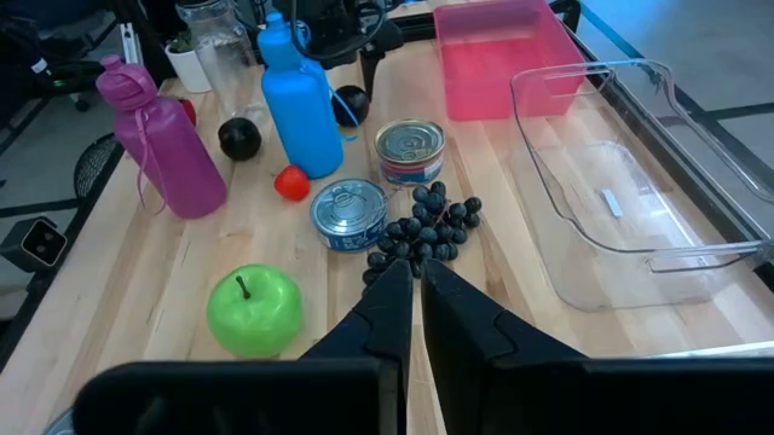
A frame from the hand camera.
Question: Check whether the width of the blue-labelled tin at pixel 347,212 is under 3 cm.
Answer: no

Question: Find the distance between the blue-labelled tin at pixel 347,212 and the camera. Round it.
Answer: 43 cm

